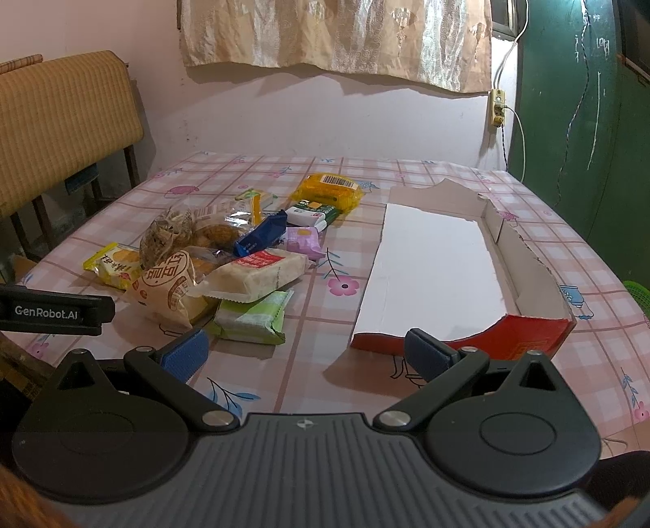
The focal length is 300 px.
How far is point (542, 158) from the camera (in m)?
0.792
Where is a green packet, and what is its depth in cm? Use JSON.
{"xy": [256, 321], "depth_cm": 21.0}
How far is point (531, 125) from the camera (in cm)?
82.9
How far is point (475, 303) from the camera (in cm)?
24.6
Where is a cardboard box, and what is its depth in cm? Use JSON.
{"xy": [454, 273], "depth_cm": 28.4}
